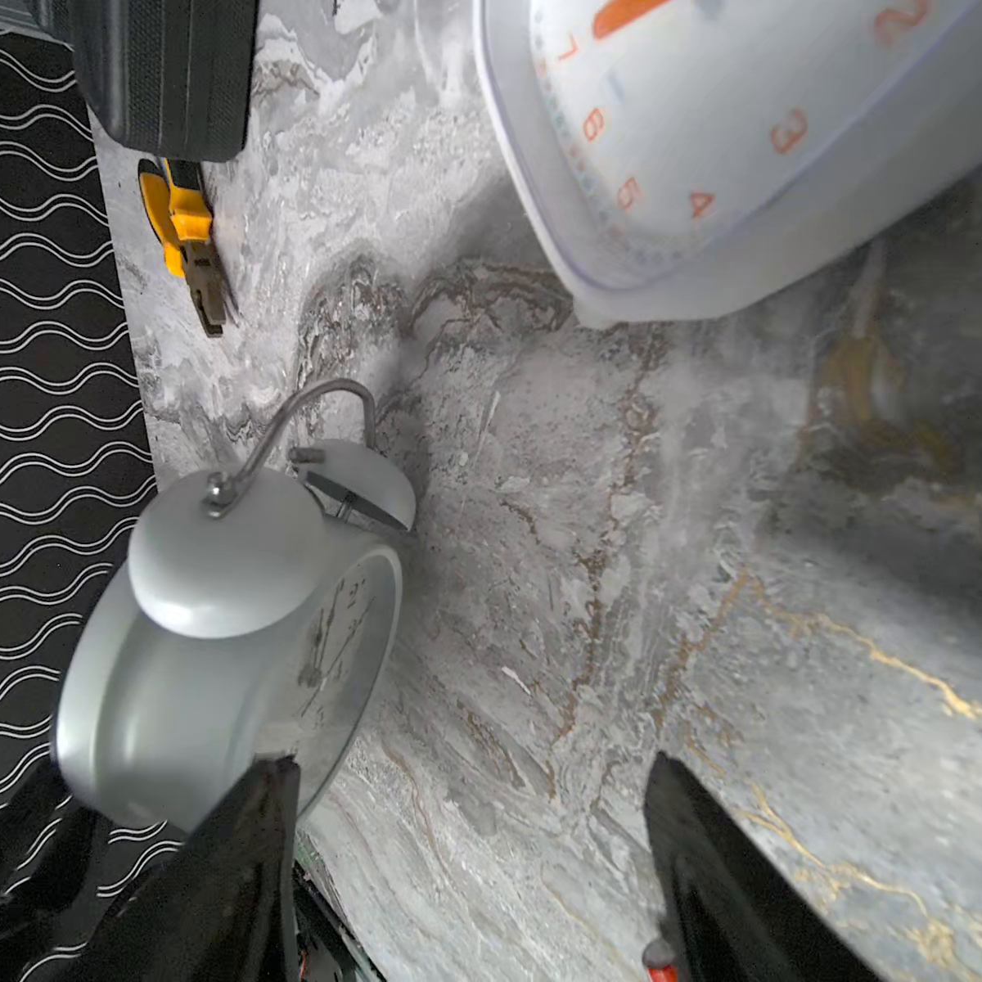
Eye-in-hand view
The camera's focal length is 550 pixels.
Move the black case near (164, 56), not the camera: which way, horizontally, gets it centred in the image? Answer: right
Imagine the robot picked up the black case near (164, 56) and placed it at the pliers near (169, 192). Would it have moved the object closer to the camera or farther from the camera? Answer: farther
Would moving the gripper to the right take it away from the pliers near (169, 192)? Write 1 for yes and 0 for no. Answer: 1
